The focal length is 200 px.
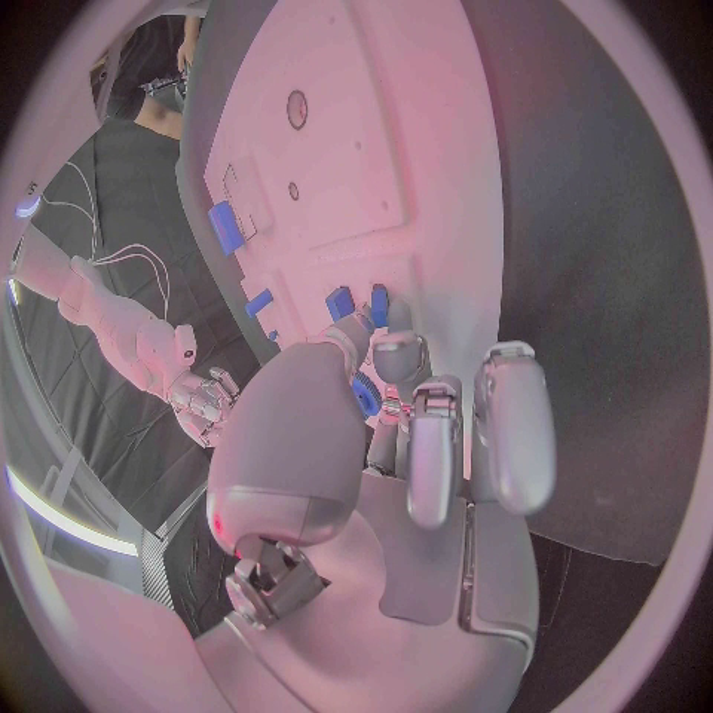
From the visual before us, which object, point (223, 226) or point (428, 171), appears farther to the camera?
point (223, 226)

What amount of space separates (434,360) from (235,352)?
4.111 feet

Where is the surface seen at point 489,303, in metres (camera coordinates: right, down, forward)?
(0.072, -0.025, 0.096)

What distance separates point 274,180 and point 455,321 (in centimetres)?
17.2

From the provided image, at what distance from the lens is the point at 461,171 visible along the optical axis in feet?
0.23

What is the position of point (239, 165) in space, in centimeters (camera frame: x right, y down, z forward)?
(-11.5, -14.9, 13.8)

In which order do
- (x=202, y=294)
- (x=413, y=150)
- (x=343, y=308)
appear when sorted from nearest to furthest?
(x=413, y=150) < (x=343, y=308) < (x=202, y=294)

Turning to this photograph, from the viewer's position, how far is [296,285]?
0.22 metres

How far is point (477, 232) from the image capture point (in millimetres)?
81

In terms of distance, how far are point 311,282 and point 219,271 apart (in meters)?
0.45

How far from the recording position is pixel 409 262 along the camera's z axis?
109 mm

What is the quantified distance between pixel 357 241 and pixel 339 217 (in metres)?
0.02

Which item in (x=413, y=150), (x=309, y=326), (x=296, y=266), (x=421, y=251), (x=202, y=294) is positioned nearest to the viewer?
(x=413, y=150)

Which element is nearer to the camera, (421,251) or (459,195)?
(459,195)

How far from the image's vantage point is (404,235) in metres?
0.11

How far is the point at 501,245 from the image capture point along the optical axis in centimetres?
7.7

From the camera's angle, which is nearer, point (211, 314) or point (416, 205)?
point (416, 205)

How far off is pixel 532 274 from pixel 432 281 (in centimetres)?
5.7

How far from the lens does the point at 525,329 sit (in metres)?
0.09

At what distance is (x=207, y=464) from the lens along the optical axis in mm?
983

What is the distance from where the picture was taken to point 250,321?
19.00 inches

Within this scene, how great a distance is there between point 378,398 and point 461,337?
0.395ft

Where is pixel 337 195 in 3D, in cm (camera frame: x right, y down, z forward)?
(-1.4, -8.4, 11.1)
